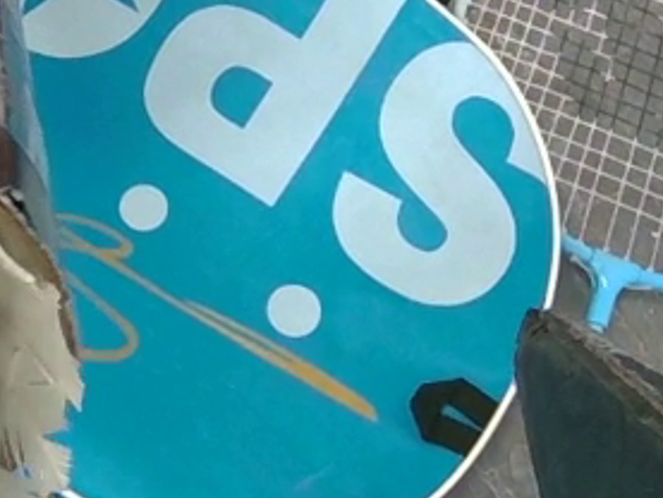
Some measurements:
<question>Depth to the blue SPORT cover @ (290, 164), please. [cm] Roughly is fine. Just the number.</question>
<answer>41</answer>
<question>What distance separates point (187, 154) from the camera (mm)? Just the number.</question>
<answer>412</answer>
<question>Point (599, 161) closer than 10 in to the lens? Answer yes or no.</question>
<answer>no</answer>
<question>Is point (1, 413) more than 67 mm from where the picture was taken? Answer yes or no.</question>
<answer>yes</answer>
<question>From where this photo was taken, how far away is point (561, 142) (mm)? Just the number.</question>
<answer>451</answer>
